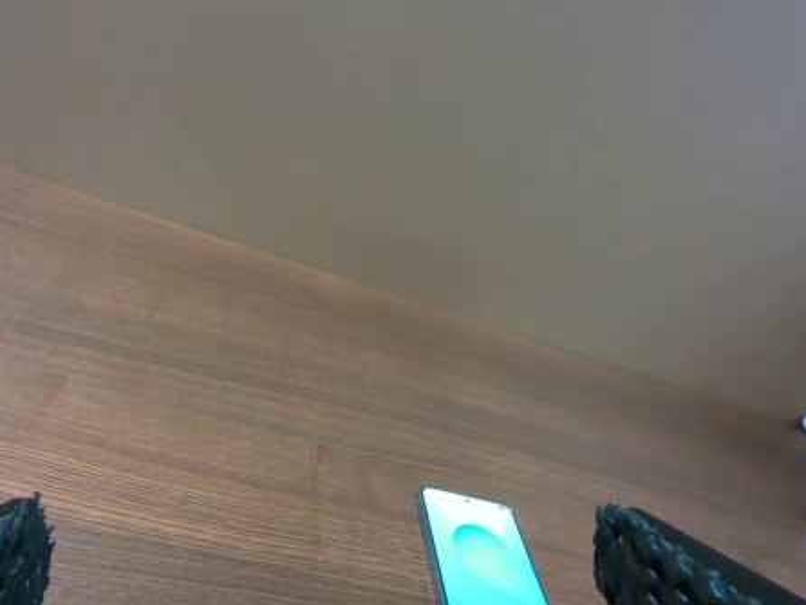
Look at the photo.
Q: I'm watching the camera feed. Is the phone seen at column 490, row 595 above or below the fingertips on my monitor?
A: below
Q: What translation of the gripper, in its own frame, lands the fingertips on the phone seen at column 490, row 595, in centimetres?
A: right 8.9 cm, down 20.7 cm, forward 15.7 cm
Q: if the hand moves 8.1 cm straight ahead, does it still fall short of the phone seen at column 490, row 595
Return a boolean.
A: true
